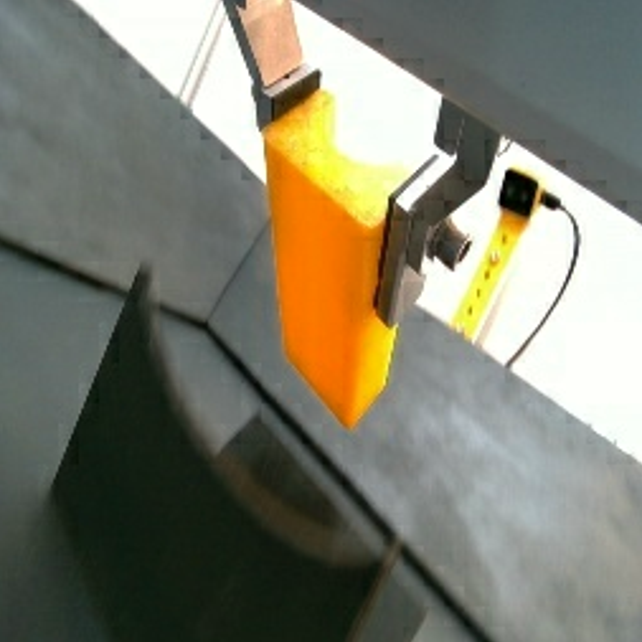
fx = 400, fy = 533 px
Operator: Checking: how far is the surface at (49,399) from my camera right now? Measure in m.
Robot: approximately 0.192m
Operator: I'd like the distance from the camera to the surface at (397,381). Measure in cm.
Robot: approximately 39.7cm
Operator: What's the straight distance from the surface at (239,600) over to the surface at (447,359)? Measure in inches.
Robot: approximately 13.9in
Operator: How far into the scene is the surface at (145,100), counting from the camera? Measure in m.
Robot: approximately 0.427m
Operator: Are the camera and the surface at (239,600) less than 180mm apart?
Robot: yes
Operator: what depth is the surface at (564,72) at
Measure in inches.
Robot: approximately 2.4in
